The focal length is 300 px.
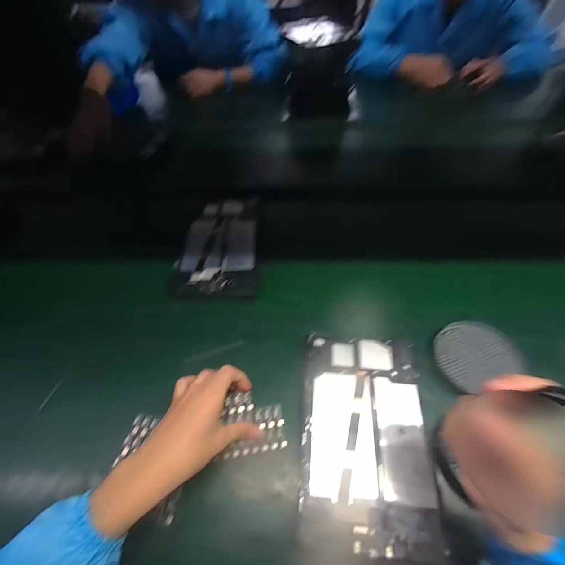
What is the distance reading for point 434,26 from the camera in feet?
3.397

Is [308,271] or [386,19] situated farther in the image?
[386,19]

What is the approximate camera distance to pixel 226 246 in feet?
1.862

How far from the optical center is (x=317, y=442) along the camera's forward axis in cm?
36.0

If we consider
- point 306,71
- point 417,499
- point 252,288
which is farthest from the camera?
point 306,71

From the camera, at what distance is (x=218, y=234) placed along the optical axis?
1.927ft

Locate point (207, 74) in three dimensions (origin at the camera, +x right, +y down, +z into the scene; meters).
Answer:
(-0.239, -0.666, 0.961)

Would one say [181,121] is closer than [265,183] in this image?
Yes

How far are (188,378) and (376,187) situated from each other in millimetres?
552

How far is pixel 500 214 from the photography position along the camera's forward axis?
1.308 meters

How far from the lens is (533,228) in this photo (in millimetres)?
1200

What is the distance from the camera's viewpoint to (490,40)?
42.27 inches

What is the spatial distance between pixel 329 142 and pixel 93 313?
0.876 metres

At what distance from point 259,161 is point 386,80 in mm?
528

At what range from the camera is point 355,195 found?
670mm

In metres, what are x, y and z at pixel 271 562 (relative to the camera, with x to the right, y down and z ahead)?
(-0.012, 0.300, 0.314)

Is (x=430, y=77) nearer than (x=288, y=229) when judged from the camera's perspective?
No

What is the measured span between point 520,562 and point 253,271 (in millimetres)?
449

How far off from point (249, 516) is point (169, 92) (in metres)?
1.254

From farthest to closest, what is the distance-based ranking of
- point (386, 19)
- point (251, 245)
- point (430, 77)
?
point (386, 19) → point (430, 77) → point (251, 245)

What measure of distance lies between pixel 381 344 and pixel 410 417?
0.097 m

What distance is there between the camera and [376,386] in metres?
0.392

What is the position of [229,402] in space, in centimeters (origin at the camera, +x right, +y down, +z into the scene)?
(-7.2, 16.3, 40.0)
